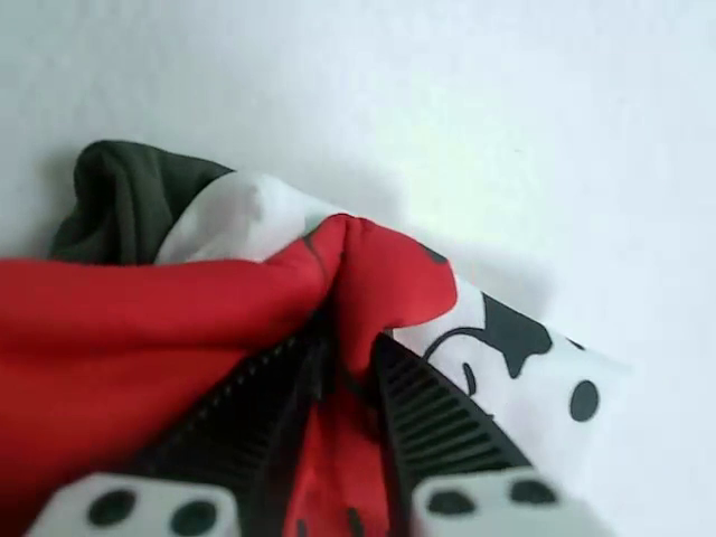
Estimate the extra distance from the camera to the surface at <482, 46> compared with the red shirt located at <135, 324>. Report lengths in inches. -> The surface at <482, 46> is farther by 1.5 in.
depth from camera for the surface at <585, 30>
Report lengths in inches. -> Around 5.8 in.
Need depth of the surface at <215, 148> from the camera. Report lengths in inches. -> I'd say 4.8 in.
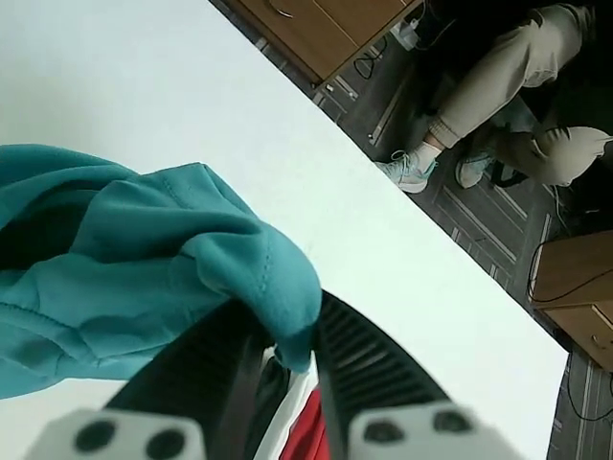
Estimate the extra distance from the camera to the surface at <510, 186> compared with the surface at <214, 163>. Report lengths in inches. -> The surface at <510, 186> is farther by 56.0 in.
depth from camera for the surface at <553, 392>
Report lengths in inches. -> Around 20.8 in.
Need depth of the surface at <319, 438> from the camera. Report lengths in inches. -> I'd say 11.8 in.
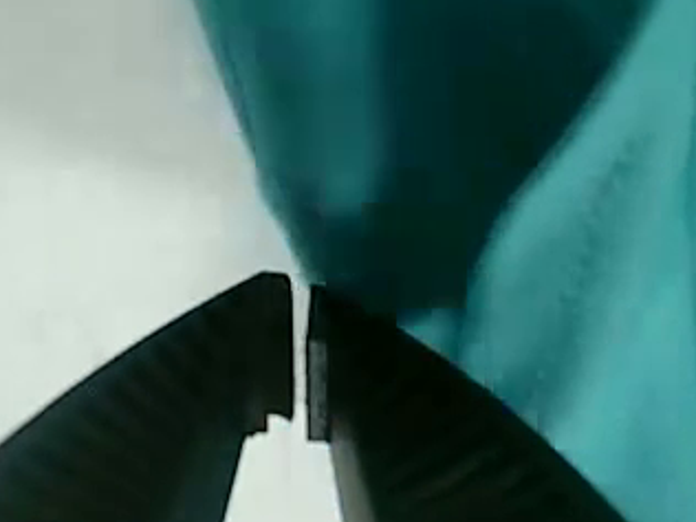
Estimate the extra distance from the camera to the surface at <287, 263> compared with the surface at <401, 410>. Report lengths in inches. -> The surface at <287, 263> is farther by 1.7 in.
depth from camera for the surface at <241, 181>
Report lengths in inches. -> Around 5.6 in.
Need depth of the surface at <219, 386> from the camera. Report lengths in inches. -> I'd say 4.3 in.
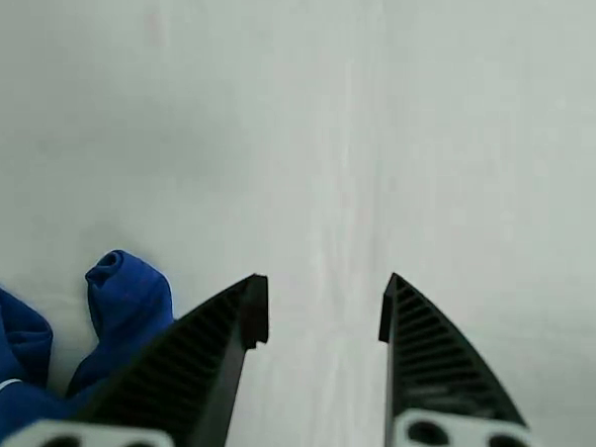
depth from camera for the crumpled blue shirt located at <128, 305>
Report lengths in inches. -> Around 8.5 in.
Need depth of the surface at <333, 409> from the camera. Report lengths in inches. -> I'd say 9.2 in.
